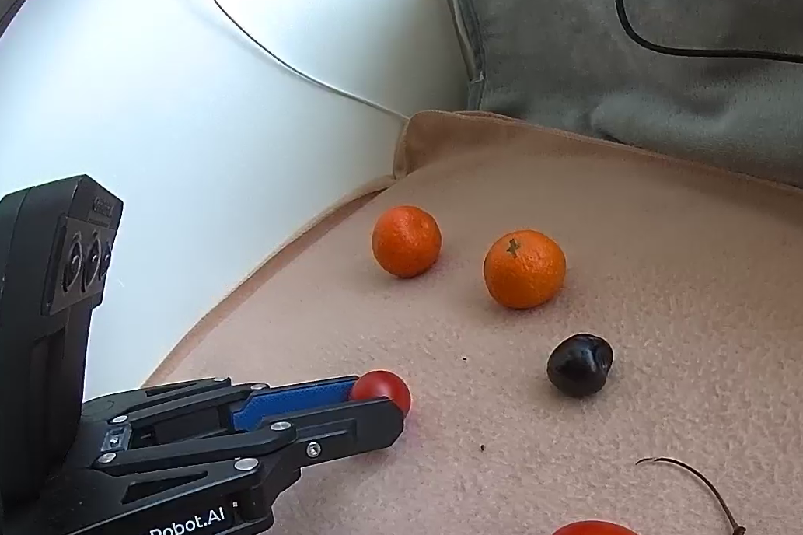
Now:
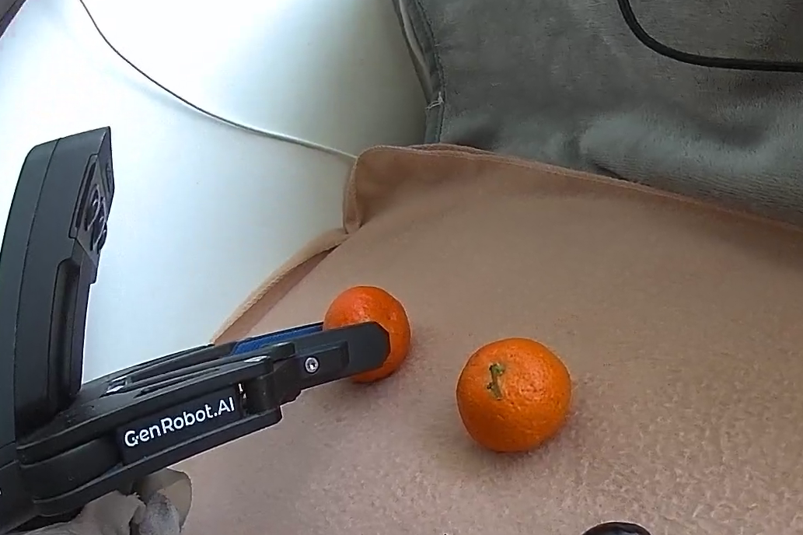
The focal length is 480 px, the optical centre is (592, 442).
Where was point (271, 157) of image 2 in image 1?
[339, 109]
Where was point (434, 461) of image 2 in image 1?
[459, 315]
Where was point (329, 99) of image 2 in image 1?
[389, 69]
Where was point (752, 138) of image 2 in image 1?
[717, 110]
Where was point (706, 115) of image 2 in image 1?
[683, 94]
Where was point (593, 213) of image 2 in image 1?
[596, 167]
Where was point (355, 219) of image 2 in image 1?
[403, 168]
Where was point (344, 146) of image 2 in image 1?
[400, 108]
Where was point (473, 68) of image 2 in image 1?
[510, 53]
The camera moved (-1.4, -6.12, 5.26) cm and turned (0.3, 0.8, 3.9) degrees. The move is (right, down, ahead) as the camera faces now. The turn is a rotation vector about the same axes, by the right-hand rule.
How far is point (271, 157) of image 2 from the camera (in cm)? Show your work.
Same point in image 1: (339, 109)
Lens distortion: too large to triangulate
Depth ≈ 20.7 cm
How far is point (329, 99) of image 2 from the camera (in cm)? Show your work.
Same point in image 1: (389, 69)
Lens distortion: too large to triangulate
Depth ≈ 21.5 cm
